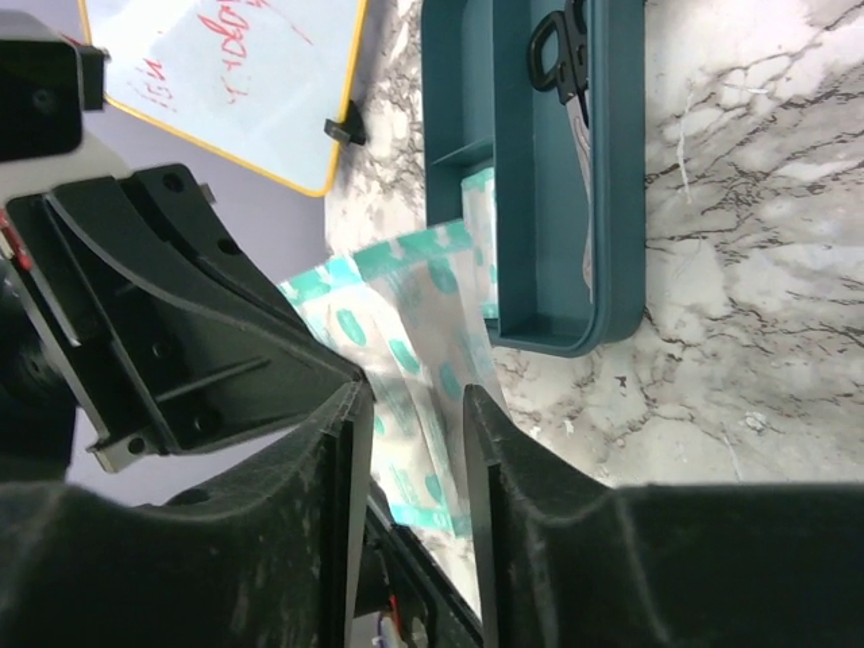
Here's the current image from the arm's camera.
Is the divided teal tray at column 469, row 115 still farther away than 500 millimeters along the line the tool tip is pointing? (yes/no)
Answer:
No.
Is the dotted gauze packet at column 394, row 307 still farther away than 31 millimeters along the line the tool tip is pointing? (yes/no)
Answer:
No.
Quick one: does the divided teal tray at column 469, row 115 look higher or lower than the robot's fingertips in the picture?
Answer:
The divided teal tray at column 469, row 115 is higher in the picture.
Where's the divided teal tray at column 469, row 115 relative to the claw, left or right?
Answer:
Confirmed: right.
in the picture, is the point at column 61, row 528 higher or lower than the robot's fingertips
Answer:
The point at column 61, row 528 is lower in the picture.
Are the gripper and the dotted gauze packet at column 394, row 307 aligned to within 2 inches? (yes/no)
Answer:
Yes.
